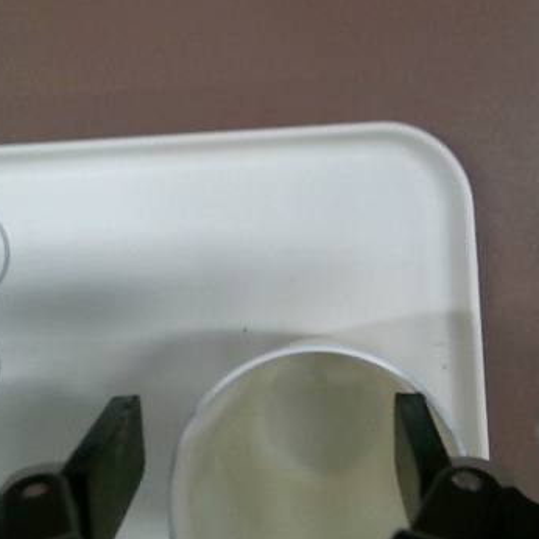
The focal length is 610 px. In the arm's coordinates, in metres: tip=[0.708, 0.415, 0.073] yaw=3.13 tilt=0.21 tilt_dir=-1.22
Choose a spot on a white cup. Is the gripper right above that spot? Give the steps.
White cup: pixel (282, 475)
Where the gripper would land: (288, 370)
Error right in the picture ≈ -0.003 m
Error up in the picture ≈ -0.037 m
Picture right, in the arm's axes = (cos(yaw), sin(yaw)) = (cos(3.13), sin(3.13)) = (-1.000, 0.012)
Picture up, in the arm's axes = (-sin(yaw), cos(yaw)) = (-0.012, -1.000)
Move = error right × picture right + error up × picture up = -0.003 × (-1.000, 0.012) + (-0.037) × (-0.012, -1.000) = (0.003, 0.037) m
Goal = tip + move = (0.708, 0.415) + (0.003, 0.037) = (0.711, 0.452) m
Distance to move = √(0.003² + 0.037²) = 0.037 m
Lined up (within 0.02 m)? 0.037 ≥ 0.02, so no
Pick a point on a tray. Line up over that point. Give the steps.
Tray: pixel (10, 287)
Where the gripper would land: (288, 370)
Error right in the picture ≈ -0.112 m
Error up in the picture ≈ 0.032 m
Picture right, in the arm's axes = (cos(yaw), sin(yaw)) = (cos(3.13), sin(3.13)) = (-1.000, 0.012)
Picture up, in the arm's axes = (-sin(yaw), cos(yaw)) = (-0.012, -1.000)
Move = error right × picture right + error up × picture up = -0.112 × (-1.000, 0.012) + 0.032 × (-0.012, -1.000) = (0.112, -0.033) m
Goal = tip + move = (0.708, 0.415) + (0.112, -0.033) = (0.820, 0.382) m
Distance to move = √(0.112² + (-0.033)²) = 0.117 m
Lined up before moving (within 0.02 m)? 0.117 ≥ 0.02, so no
